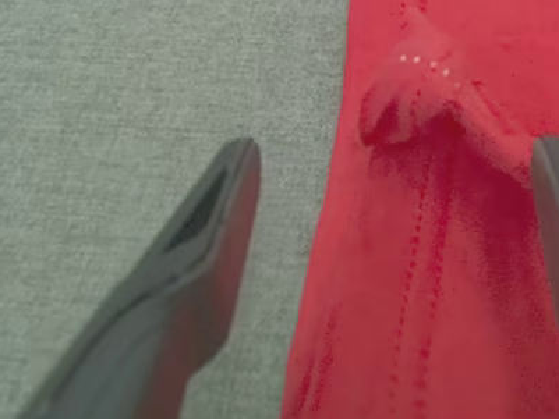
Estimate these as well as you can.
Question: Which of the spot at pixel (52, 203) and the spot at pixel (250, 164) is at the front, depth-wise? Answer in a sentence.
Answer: The spot at pixel (250, 164) is closer to the camera.

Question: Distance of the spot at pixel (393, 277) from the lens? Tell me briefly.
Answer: 12.6 cm, roughly.

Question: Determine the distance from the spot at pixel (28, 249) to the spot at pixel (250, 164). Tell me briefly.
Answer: Best guess: 6.0 cm.

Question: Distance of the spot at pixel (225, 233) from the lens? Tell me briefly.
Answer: 9.0 cm or so.

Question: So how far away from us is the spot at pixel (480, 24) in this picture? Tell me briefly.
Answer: Depth: 16.2 cm.

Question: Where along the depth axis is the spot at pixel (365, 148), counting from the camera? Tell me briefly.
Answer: Close to 14.3 cm.

